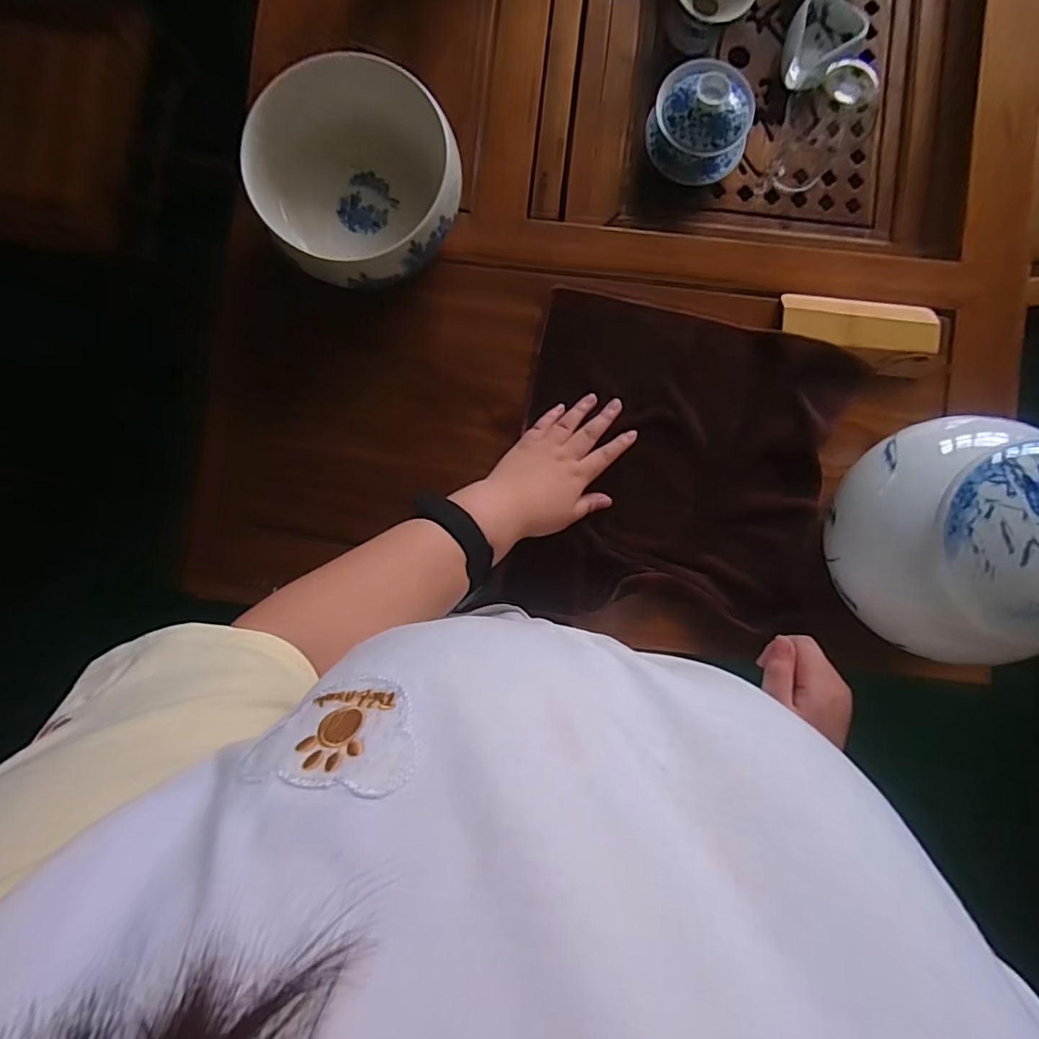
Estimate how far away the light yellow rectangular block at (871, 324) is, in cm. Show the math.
Edges: (781, 317), (941, 333)
True span ≈ 15.7 cm
Apparent span = sqrt((941 - 781)^2 + (333 - 317)^2) = 161 px
Focal length ≈ 540 px
Depth = focal length * true span / apparent span = 540 * 15.7 / 161 = 52.7 cm
